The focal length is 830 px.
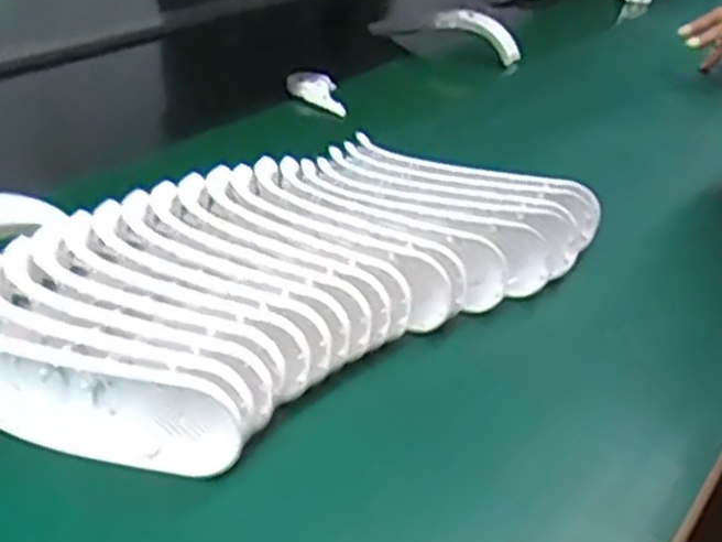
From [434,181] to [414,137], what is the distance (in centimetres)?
75.9

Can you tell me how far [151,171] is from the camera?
4.621 ft

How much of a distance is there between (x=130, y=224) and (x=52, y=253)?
2.05 inches

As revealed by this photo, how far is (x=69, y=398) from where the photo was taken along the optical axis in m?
0.428

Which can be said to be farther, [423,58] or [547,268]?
[423,58]

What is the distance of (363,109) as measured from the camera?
4.411ft

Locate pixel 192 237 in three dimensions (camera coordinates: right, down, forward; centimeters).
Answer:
(-10.4, -2.1, 51.4)

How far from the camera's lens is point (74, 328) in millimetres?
426

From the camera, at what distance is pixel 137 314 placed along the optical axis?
444 millimetres

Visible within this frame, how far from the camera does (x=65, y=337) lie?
16.57 inches

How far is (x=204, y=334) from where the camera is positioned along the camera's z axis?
1.409 feet

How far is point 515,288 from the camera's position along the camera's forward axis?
1.835 ft

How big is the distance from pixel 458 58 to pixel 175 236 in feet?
2.229

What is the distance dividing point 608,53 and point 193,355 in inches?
31.45

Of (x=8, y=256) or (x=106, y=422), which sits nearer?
(x=106, y=422)

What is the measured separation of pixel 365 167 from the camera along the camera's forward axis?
24.15 inches

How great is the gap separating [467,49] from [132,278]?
2.283ft

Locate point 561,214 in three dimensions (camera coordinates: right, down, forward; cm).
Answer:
(13.8, -3.9, 57.5)

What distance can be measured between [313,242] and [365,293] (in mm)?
56

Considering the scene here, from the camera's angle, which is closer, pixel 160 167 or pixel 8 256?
pixel 8 256

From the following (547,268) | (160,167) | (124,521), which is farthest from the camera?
(160,167)

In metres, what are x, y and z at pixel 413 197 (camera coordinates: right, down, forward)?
(0.036, -0.050, 0.569)

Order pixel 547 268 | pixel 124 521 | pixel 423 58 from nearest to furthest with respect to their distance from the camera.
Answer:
pixel 124 521 < pixel 547 268 < pixel 423 58
